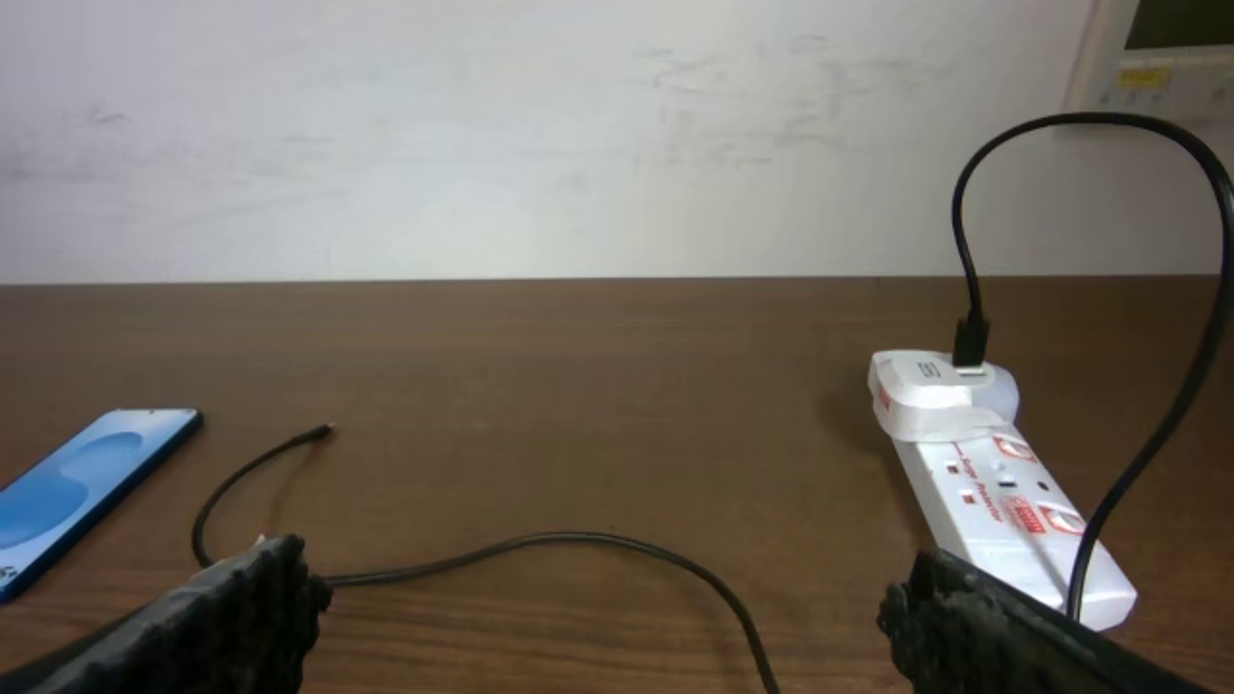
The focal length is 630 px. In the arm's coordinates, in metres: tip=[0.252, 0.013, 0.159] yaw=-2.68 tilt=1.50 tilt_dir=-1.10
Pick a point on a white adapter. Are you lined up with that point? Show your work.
White adapter: pixel (1005, 521)
Where the gripper would land if lowered vertically: below the image
Offset right in the image ≈ 0.175 m
Offset up in the image ≈ 0.151 m
Image right, in the arm's axes = (cos(yaw), sin(yaw)) = (cos(-2.68), sin(-2.68)) = (-0.895, -0.445)
Image up, in the arm's axes = (-sin(yaw), cos(yaw)) = (0.445, -0.895)
Move = offset right × image right + offset up × image up = 0.175 × (-0.895, -0.445) + 0.151 × (0.445, -0.895) = (-0.089, -0.213) m
New position = tip + move = (0.252, 0.013) + (-0.089, -0.213) = (0.163, -0.200) m
Length of the move = √((-0.089)² + (-0.213)²) = 0.231 m
Lined up (within 0.02 m)? 0.231 ≥ 0.02, so no
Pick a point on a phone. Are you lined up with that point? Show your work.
Phone: pixel (66, 492)
Where the gripper would land if lowered vertically: below the image
Offset right in the image ≈ -0.337 m
Offset up in the image ≈ 0.212 m
Image right, in the arm's axes = (cos(yaw), sin(yaw)) = (cos(-2.68), sin(-2.68)) = (-0.895, -0.445)
Image up, in the arm's axes = (-sin(yaw), cos(yaw)) = (0.445, -0.895)
Move = offset right × image right + offset up × image up = -0.337 × (-0.895, -0.445) + 0.212 × (0.445, -0.895) = (0.396, -0.040) m
New position = tip + move = (0.252, 0.013) + (0.396, -0.040) = (0.648, -0.027) m
Length of the move = √(0.396² + (-0.040)²) = 0.398 m
Lined up (within 0.02 m)? 0.398 ≥ 0.02, so no
